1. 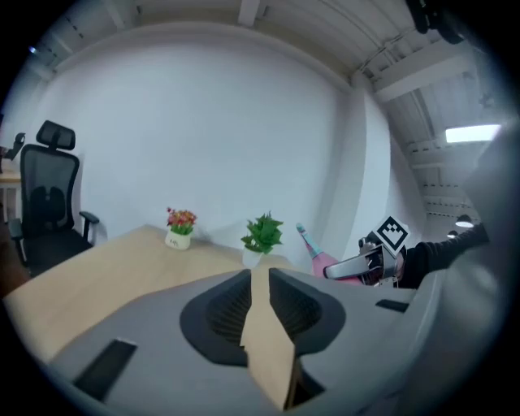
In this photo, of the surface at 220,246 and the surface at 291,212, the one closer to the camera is the surface at 220,246.
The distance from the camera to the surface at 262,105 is 35 inches.
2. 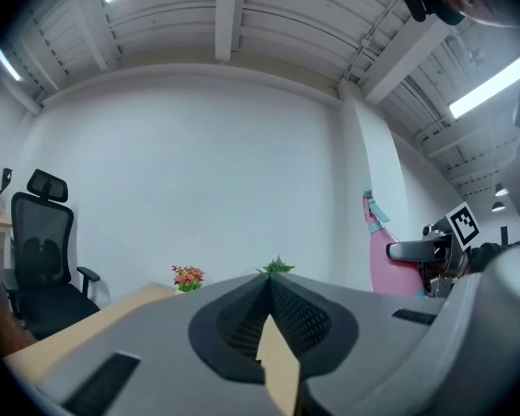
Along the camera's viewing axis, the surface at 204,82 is 48 inches out.
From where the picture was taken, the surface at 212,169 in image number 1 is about 34 inches away.
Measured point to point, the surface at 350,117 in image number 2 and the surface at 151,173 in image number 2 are 83 inches apart.
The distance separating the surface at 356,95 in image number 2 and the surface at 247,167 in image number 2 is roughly 68 inches.
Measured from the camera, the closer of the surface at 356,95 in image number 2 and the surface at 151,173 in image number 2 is the surface at 151,173 in image number 2.
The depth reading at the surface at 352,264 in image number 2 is 41 inches.
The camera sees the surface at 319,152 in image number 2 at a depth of 50 inches.
